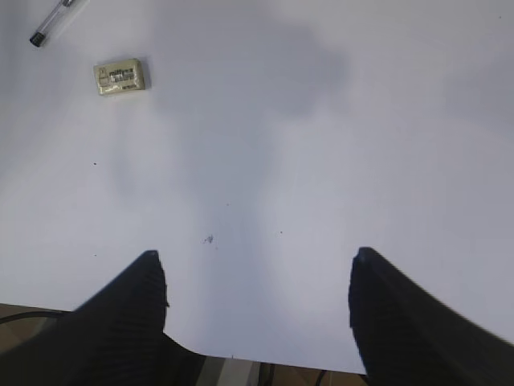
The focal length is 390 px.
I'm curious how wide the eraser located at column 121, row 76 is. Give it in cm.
Just about 2.2 centimeters.
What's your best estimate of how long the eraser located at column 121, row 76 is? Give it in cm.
I'd guess 3.5 centimeters.
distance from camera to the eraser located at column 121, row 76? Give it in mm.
287 millimeters.
